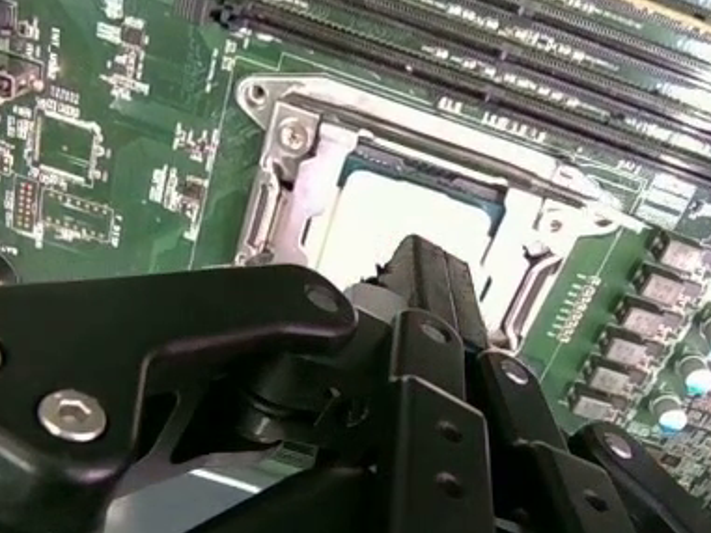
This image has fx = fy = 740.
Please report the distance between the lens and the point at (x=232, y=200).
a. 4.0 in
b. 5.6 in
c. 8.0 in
c
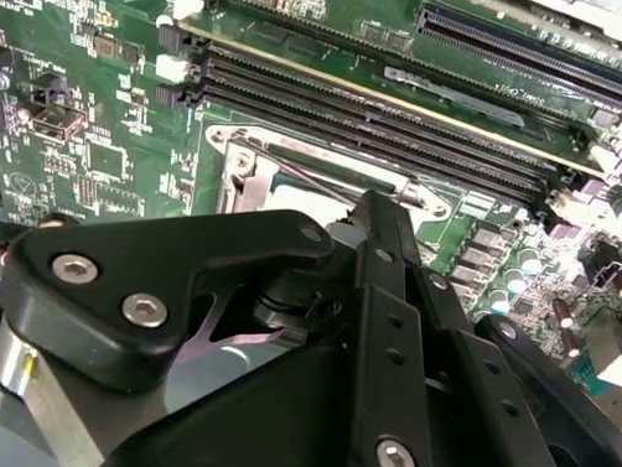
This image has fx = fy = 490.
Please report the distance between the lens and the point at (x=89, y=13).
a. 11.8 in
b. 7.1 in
b
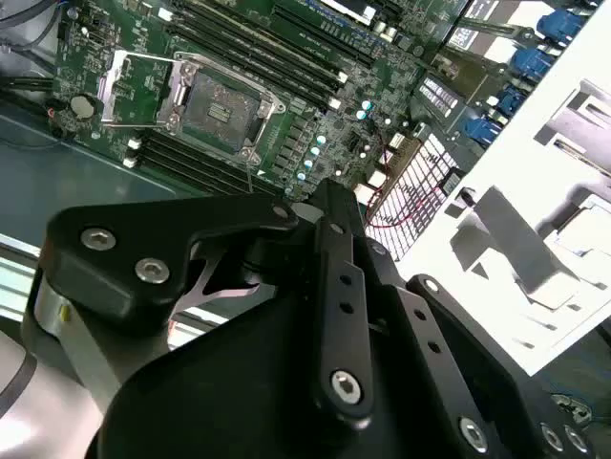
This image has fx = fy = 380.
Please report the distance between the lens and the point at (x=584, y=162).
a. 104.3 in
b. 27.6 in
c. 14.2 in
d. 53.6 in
c
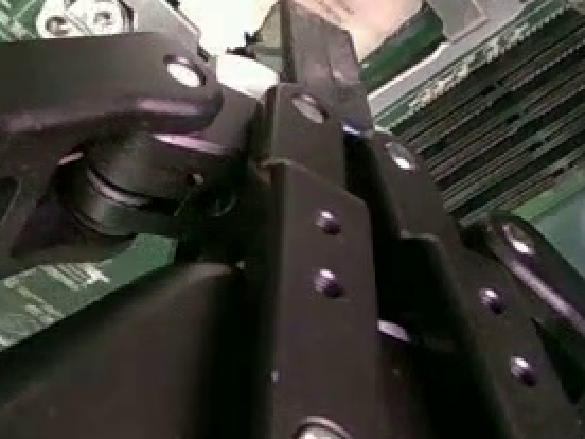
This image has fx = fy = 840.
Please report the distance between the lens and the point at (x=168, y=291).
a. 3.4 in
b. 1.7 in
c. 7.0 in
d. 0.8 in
a
